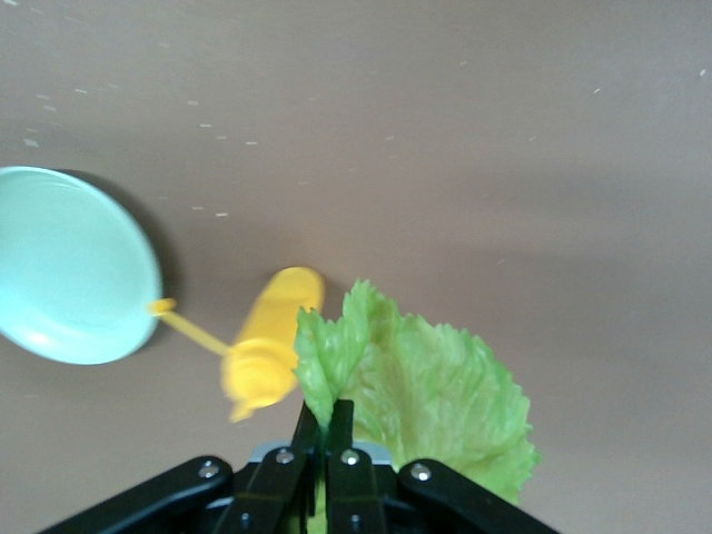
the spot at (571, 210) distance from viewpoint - 36 centimetres.
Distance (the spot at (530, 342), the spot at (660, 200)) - 16 centimetres.
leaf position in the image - (433, 388)
